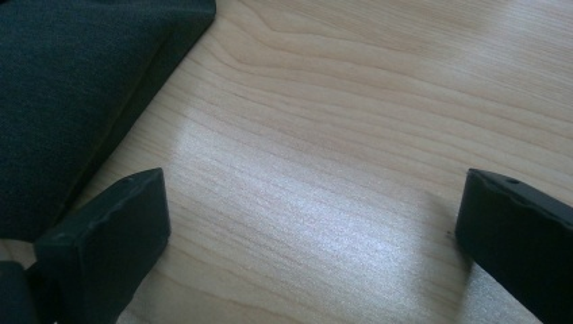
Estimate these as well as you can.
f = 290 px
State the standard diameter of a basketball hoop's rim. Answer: 18 inches (about 46 cm)
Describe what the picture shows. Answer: A dark piece of fabric lies at the upper left of a pale wood-grain surface, with dark gripper jaws at the left and right edges.
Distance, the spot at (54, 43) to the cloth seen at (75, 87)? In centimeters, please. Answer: 1.7
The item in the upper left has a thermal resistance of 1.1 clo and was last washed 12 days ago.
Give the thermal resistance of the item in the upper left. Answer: 1.1 clo
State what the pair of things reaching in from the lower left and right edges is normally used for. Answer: They are used for gripping and holding objects.
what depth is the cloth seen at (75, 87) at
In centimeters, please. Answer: 9.6
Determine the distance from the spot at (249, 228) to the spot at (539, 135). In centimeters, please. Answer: 11.4
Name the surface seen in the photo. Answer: a light wood-grain surface
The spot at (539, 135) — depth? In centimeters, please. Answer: 11.1
